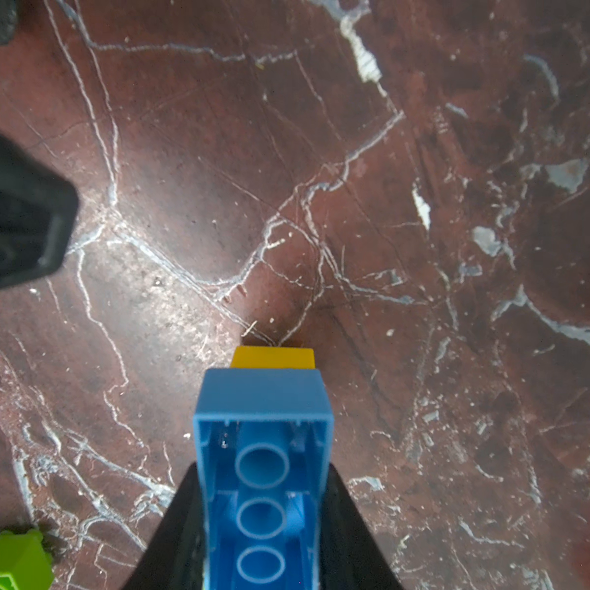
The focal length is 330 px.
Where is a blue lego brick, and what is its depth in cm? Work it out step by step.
Pixel: (262, 421)
Endpoints: (200, 478), (326, 478)
Size in pixels = 326 - 200 = 126 px
Actual size ~ 3.0 cm
Distance from the camera = focal length * actual size / size in pixels = 330 * 3.0 / 126 = 7.9 cm
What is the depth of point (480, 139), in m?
0.115
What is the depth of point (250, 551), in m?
0.085
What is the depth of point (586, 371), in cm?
13.9
